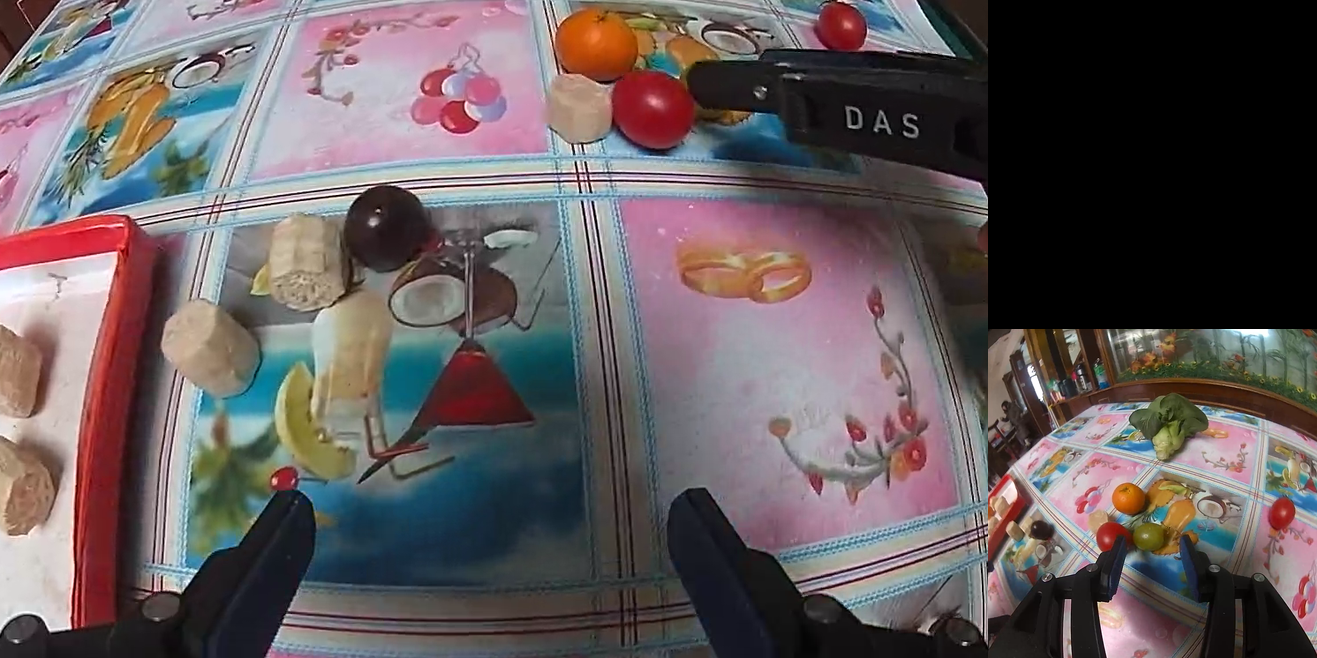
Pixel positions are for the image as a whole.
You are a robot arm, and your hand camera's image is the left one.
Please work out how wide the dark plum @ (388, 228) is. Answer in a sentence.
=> The physical width of the dark plum @ (388, 228) comes out to 1.1 inches.
